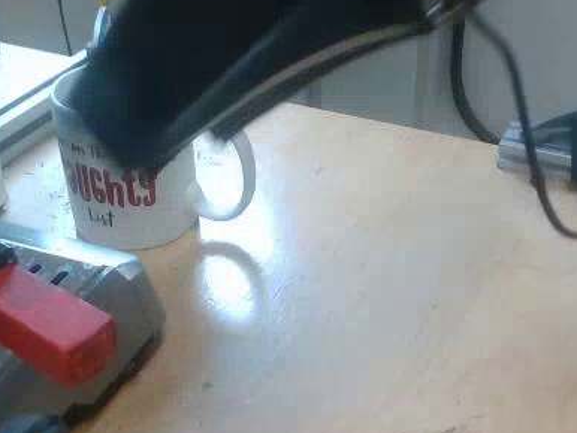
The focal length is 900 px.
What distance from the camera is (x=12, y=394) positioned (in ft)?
1.314

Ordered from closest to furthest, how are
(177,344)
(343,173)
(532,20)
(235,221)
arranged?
(177,344) → (235,221) → (343,173) → (532,20)

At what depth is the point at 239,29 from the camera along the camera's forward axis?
21.7 cm

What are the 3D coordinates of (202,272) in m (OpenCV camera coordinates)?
(-0.052, 0.034, 0.555)

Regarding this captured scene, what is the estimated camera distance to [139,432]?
0.444 m

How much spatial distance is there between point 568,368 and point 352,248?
6.25 inches

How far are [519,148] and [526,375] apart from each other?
216 mm

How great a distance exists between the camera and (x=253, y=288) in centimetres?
54.0

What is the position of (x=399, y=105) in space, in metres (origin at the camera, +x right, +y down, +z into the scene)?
(0.180, -0.180, 1.467)

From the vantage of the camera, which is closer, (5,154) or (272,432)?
(272,432)

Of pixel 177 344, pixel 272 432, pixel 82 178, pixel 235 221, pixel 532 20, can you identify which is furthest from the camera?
pixel 532 20

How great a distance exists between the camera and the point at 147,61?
229 millimetres

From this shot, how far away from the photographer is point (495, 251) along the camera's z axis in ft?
1.864

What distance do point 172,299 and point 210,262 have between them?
4.2cm

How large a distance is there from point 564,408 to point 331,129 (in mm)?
326

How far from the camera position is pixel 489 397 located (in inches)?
18.03

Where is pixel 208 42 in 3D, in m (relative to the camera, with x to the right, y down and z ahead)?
(-0.019, -0.042, 0.221)

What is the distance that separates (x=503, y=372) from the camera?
47.4 centimetres

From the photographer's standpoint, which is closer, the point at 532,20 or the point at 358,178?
the point at 358,178

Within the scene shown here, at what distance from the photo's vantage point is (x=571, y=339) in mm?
495

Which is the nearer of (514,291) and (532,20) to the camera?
(514,291)

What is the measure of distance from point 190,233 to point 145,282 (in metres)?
0.118

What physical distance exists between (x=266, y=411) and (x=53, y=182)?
274 mm
